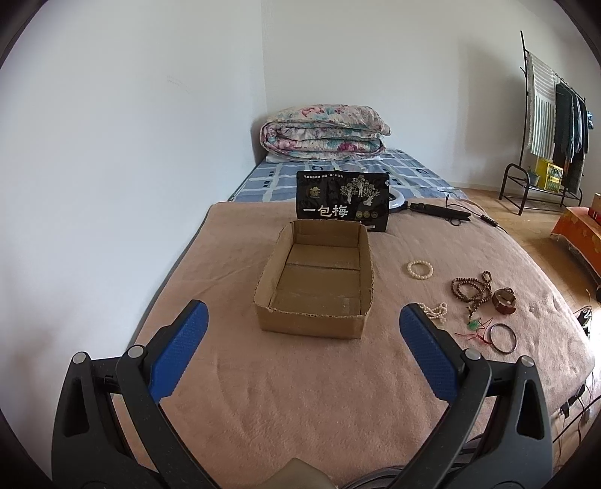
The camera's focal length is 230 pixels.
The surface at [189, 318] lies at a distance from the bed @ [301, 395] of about 23.9 centimetres.
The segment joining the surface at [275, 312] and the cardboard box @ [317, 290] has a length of 12.5 centimetres.
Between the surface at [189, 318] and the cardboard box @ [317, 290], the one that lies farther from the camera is the cardboard box @ [317, 290].
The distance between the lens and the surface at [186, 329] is 8.9 centimetres.
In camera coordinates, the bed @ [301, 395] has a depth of 25.3 centimetres.
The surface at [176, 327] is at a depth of 8.6 centimetres.
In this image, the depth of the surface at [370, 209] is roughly 56.1 centimetres.
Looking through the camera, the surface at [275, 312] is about 30.6 centimetres away.
